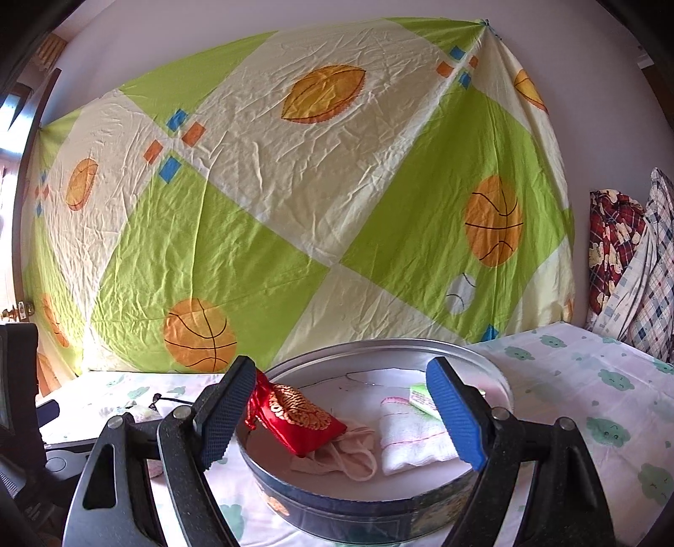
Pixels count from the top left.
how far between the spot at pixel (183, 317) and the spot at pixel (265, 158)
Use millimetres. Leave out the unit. 295
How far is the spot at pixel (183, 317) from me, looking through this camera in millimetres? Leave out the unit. 384
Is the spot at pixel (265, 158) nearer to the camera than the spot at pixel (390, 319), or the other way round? spot at pixel (265, 158)
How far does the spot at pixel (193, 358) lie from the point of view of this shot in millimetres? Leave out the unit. 414
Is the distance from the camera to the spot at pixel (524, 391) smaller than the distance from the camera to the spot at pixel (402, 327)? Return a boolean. True
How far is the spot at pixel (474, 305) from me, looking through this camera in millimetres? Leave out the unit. 421
